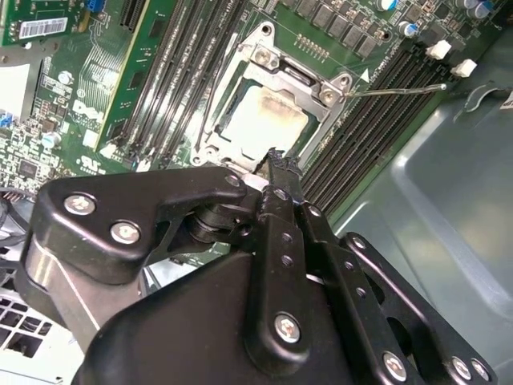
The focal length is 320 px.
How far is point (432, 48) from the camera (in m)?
0.172
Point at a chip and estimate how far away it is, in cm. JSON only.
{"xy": [27, 168], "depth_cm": 22.4}
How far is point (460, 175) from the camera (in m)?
0.174
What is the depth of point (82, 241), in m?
0.063
